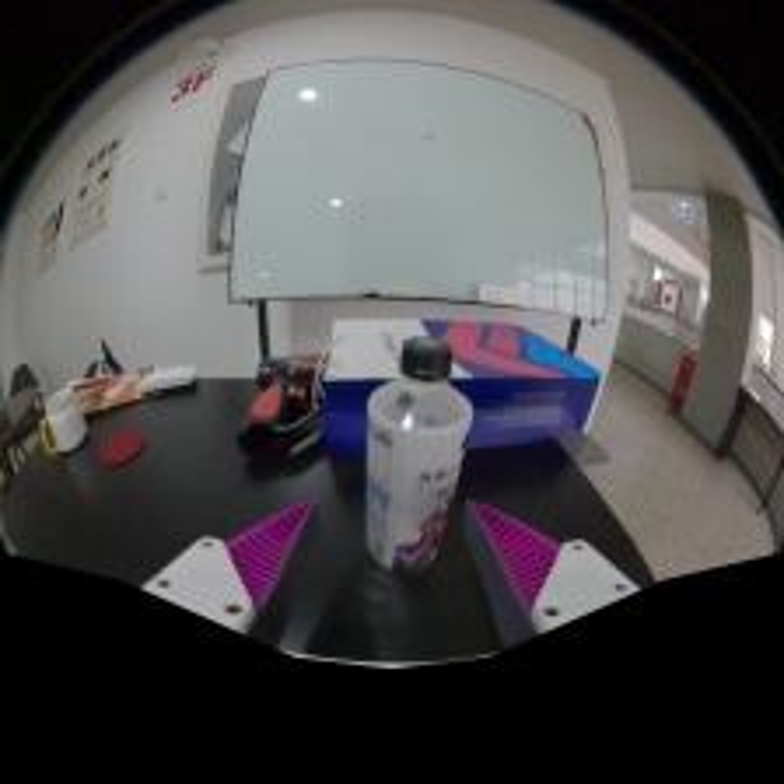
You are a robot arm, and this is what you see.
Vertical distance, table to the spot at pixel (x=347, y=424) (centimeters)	5
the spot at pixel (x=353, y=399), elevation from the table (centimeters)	8
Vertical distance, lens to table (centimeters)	24
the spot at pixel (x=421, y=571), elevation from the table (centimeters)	0
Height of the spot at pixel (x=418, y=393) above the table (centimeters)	16
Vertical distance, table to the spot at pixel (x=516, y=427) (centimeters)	3
